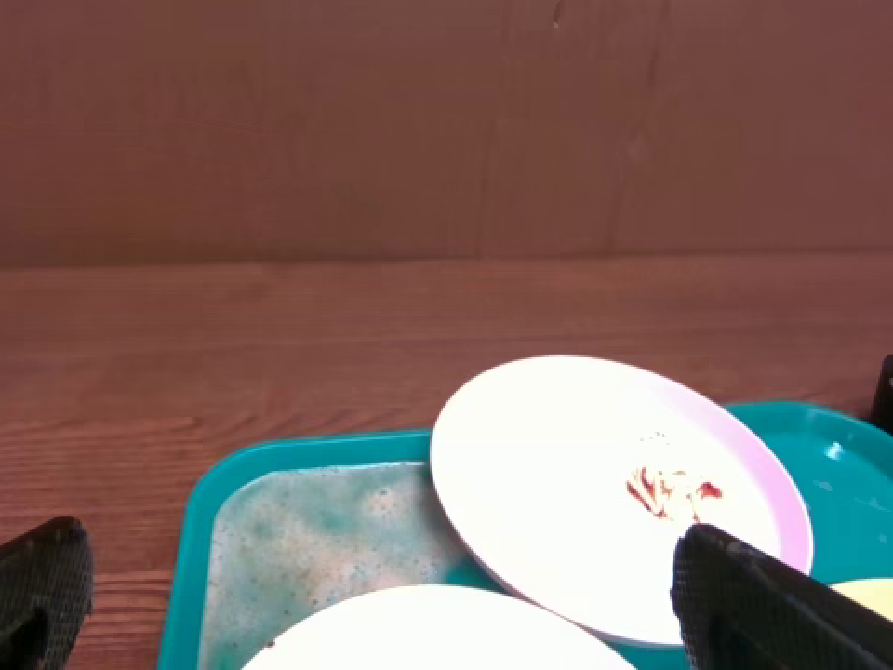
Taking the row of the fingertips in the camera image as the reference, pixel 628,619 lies below it.
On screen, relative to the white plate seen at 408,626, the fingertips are higher.
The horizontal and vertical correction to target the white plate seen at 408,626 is 0.4 in right and 4.4 in down.
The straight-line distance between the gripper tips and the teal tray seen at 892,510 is 14.6 in.
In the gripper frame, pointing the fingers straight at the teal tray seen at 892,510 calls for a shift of 11.0 in right and 6.3 in down.
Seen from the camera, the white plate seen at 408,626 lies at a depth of 8.3 in.
